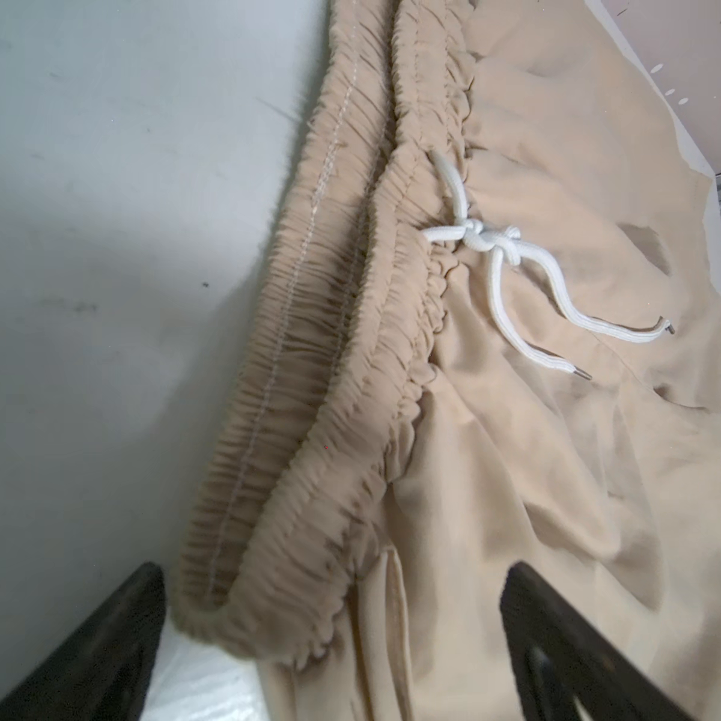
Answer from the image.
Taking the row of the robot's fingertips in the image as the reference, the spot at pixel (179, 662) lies below it.
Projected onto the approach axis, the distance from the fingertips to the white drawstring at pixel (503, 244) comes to 3.3 in.
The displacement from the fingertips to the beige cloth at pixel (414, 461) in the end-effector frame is 1.0 in to the right, 0.3 in up and 1.2 in forward.
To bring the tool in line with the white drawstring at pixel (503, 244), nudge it right.
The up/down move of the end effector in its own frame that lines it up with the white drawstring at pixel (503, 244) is 2.2 in up.
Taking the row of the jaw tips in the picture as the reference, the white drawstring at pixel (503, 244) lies above it.
